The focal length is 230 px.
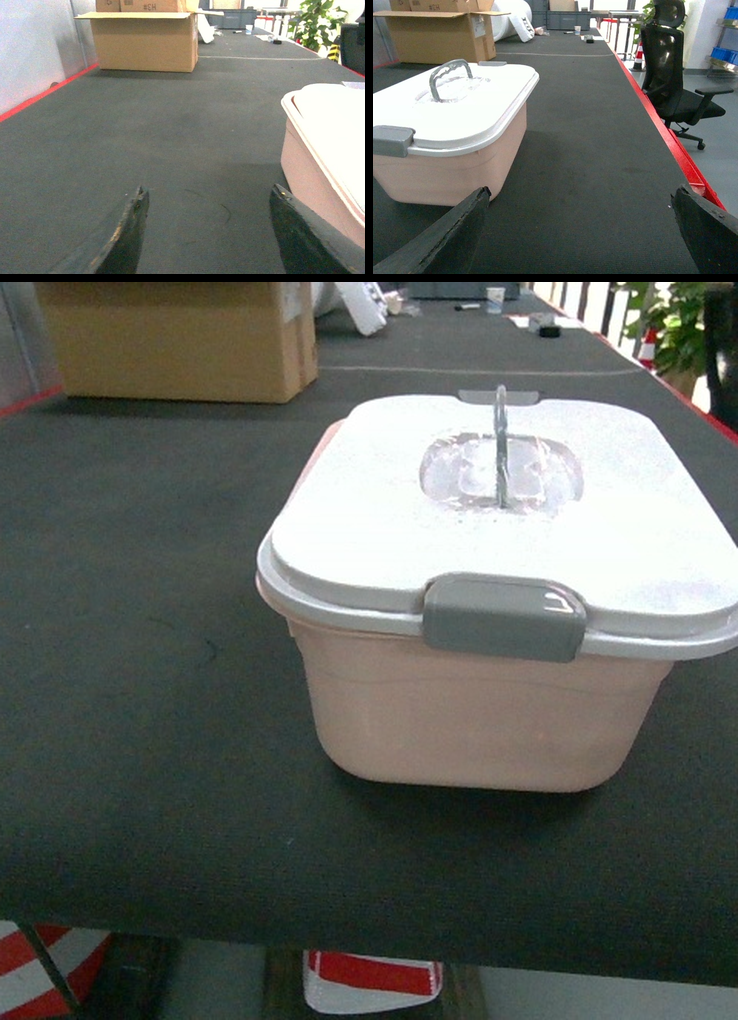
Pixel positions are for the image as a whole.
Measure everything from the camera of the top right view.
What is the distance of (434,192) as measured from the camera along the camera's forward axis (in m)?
0.342

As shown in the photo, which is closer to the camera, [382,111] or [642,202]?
[382,111]

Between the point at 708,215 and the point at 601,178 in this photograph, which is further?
the point at 601,178

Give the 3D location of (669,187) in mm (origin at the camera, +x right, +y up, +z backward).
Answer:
(204, -83, -417)

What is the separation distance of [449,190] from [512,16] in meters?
1.829

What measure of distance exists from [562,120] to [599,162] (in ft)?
0.721

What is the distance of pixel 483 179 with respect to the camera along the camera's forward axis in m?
0.333

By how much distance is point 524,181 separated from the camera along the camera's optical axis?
0.430 metres

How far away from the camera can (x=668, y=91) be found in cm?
158.9

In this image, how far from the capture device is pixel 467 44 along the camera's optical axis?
1.145 metres

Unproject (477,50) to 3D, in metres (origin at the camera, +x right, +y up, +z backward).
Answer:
(-0.421, 0.478, -1.177)

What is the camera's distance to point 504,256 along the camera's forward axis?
0.311 m

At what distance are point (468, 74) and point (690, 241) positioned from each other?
444 millimetres

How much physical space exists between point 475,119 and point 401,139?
0.277 feet

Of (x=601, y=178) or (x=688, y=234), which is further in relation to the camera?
(x=601, y=178)

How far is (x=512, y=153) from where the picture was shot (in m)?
0.441

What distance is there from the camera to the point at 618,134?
0.590 metres
